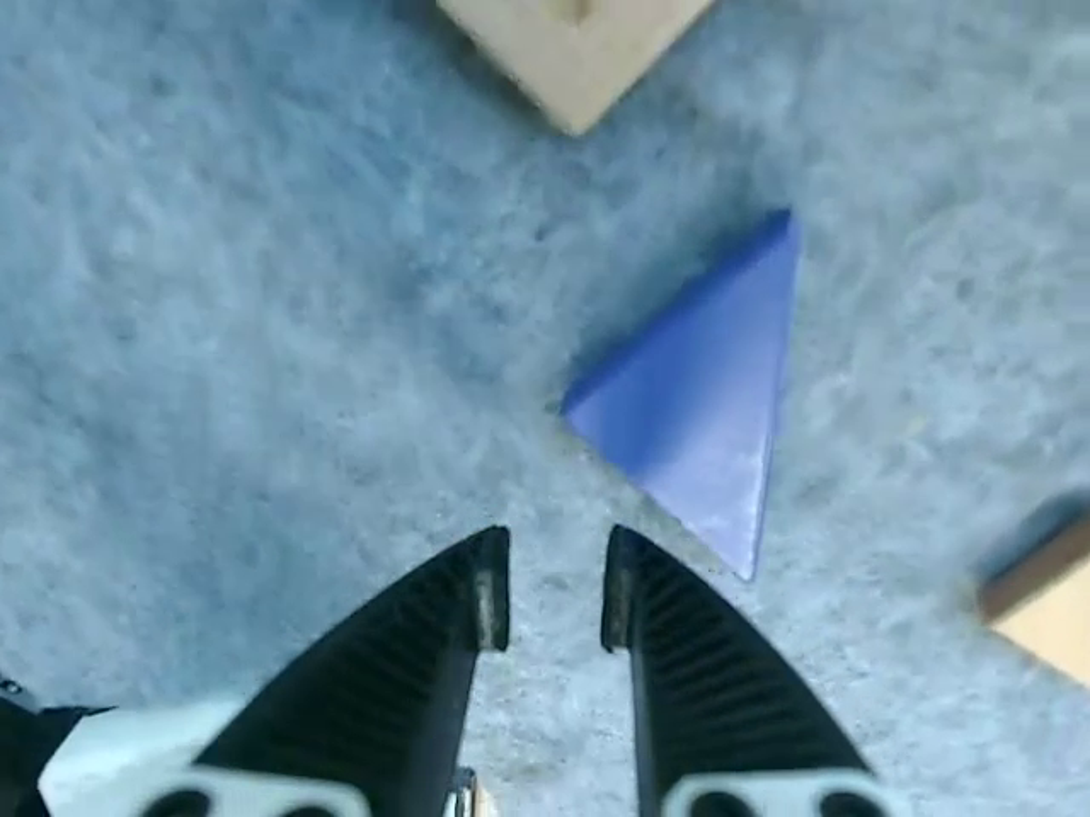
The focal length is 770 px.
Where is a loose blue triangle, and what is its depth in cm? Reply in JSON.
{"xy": [699, 400], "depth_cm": 12.3}
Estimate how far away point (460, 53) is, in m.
0.108
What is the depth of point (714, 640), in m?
0.098
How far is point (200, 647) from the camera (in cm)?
17.1
